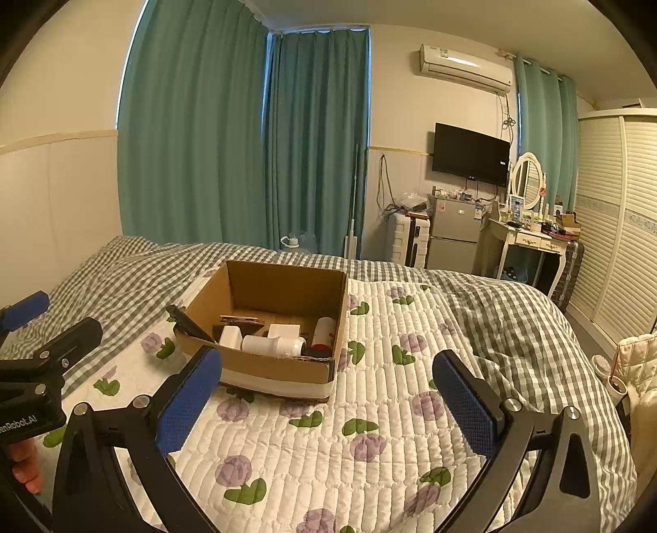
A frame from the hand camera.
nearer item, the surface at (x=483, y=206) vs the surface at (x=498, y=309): The surface at (x=498, y=309).
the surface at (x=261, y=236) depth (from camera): 227.3 cm.
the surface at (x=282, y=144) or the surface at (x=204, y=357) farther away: The surface at (x=282, y=144).
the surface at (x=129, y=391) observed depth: 23.9 cm.
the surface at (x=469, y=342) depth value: 36.3 cm.
